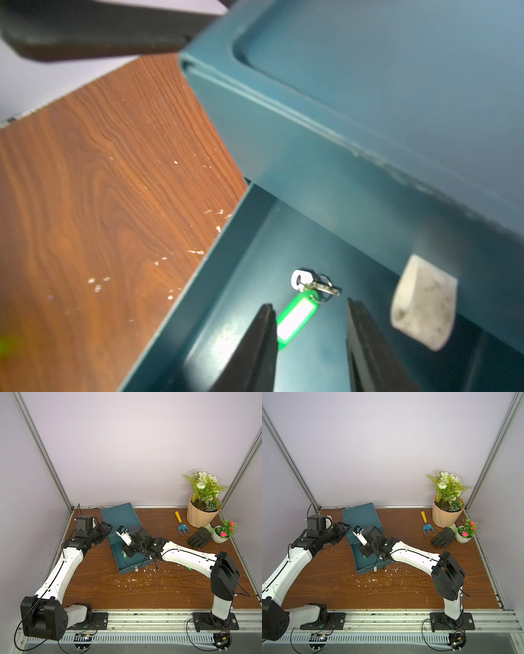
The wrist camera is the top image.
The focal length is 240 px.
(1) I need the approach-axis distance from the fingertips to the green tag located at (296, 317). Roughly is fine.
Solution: The green tag located at (296, 317): 7 cm.
